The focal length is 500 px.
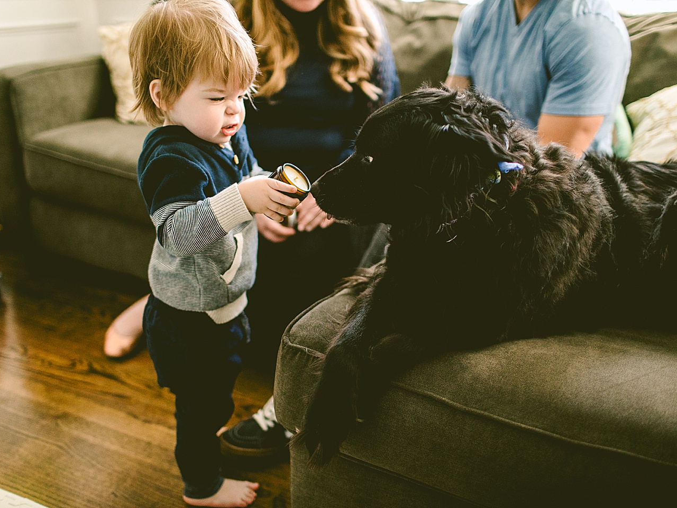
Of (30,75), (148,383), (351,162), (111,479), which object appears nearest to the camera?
(351,162)

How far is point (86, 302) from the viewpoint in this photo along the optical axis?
7.14 feet

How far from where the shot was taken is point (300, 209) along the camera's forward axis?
155cm

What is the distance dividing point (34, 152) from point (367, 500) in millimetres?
2025

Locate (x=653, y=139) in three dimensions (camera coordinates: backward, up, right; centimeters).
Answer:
(-149, 34, 94)

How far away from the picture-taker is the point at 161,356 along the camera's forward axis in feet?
3.81

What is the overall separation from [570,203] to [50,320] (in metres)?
1.97

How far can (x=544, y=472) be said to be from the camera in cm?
88

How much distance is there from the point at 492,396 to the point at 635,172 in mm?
687

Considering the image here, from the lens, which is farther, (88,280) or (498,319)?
(88,280)

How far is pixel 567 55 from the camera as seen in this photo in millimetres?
1380

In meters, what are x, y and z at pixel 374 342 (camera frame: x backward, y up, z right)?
(-1.00, -0.18, 0.07)

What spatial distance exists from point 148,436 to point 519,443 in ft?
3.65

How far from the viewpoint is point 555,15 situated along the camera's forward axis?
1.42 metres

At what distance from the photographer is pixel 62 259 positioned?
2.50 meters

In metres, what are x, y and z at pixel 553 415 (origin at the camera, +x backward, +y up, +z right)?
(-0.87, -0.28, 0.38)

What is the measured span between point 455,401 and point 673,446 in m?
0.35

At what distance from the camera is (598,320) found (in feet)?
3.67

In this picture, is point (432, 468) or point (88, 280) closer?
point (432, 468)

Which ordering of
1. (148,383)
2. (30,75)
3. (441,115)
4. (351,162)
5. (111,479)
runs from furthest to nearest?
(30,75) → (148,383) → (111,479) → (351,162) → (441,115)

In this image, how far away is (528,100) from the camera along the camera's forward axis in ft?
5.01

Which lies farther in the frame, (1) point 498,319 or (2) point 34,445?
(2) point 34,445

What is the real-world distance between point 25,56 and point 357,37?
2.54m
